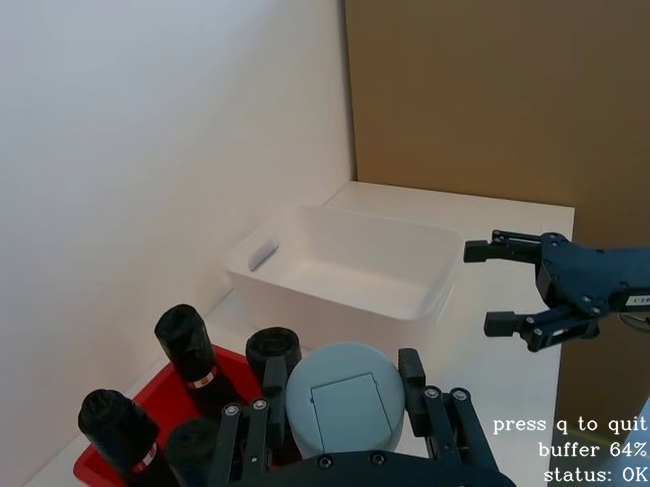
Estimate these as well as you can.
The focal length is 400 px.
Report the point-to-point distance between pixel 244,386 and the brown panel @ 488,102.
67.7 cm
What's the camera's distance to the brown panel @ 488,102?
77.7 cm
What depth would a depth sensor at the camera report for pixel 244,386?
47.3 cm
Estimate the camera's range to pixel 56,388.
44.5 cm
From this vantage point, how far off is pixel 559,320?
25.9 cm
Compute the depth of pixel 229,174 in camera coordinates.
63.9 cm
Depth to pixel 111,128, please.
45.7 cm
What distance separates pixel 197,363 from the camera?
39.4 cm
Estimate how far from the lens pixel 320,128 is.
85.7 cm
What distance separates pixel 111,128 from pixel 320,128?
47.5 cm
